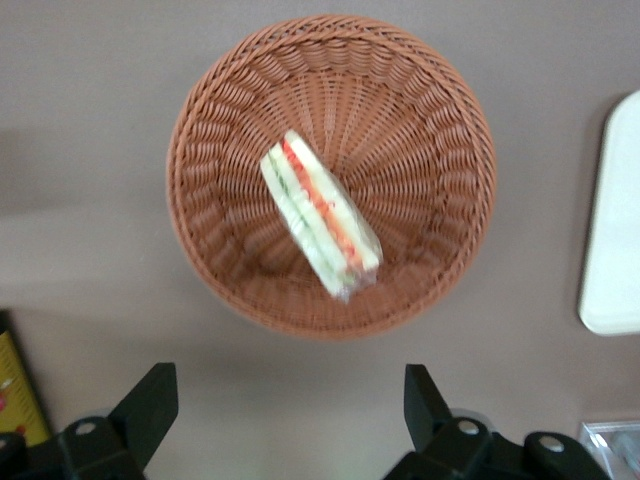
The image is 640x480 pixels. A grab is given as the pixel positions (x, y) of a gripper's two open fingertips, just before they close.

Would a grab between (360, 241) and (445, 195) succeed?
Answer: No

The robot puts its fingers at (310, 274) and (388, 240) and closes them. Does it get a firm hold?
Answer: Yes

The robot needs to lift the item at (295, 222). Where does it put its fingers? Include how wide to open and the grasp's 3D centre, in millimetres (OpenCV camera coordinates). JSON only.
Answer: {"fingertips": [[305, 272], [387, 230]], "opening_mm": 75, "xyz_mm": [19, 5, 316]}

